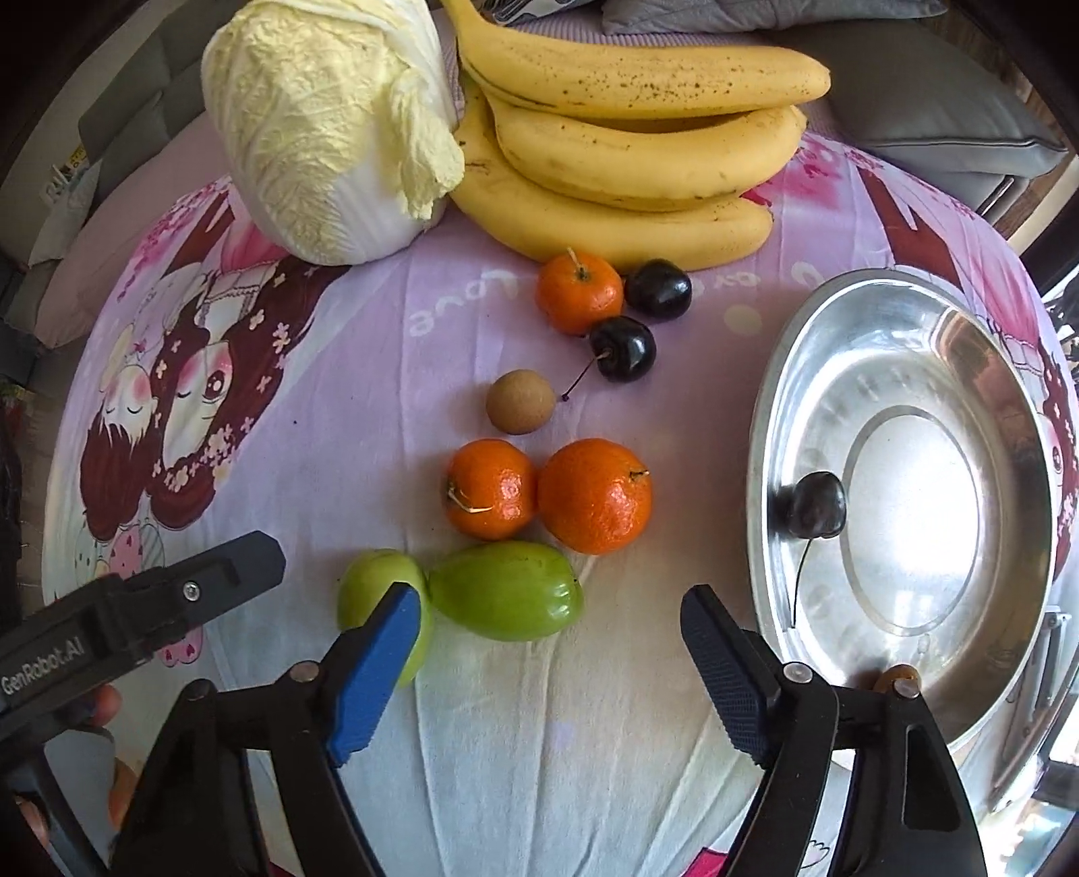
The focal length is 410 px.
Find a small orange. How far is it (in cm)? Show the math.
Location: (593, 491)
Edge pixels: (594, 438), (594, 554)
Span in the image = 554 - 438 = 116 px
True span ≈ 3.9 cm
Distance = focal length · true span / span in the image = 410 · 3.9 / 116 = 13.8 cm
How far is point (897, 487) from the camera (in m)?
0.144
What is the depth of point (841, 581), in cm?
14.0
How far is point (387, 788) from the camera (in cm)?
13.8
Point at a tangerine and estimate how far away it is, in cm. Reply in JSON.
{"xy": [578, 291], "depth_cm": 15.3}
